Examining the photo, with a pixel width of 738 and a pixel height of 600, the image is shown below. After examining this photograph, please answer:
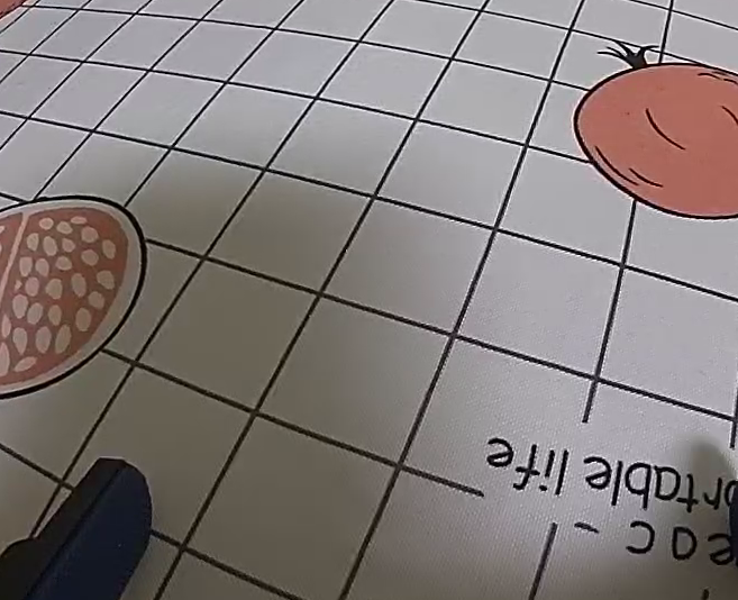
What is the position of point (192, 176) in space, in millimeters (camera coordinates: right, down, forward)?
(-45, -30, 168)

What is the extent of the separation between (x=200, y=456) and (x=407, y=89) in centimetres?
11.1

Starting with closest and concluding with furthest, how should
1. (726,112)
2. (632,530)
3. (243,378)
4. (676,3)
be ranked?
1. (632,530)
2. (243,378)
3. (726,112)
4. (676,3)

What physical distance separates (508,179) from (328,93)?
57 mm

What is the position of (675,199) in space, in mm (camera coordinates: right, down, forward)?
(73, -24, 151)

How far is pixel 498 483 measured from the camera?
0.117m

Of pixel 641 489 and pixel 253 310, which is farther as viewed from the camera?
pixel 253 310

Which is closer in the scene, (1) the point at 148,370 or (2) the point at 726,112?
(1) the point at 148,370

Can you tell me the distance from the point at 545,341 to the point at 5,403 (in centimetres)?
11.5

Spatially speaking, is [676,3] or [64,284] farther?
[676,3]

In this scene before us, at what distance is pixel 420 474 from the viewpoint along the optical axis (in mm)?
119

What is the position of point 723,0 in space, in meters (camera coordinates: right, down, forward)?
(0.124, -0.106, 0.205)

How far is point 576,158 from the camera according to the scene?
16.1 cm

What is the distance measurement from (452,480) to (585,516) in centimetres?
2.4

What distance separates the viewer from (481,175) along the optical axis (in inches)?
6.29

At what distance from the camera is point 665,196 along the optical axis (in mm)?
152

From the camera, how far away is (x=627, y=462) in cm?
11.6

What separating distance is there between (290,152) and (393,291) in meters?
0.051

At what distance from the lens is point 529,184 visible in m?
0.157

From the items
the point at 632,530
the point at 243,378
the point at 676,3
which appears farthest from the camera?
the point at 676,3

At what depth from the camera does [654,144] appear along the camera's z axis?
163 millimetres

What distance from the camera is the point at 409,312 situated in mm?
139
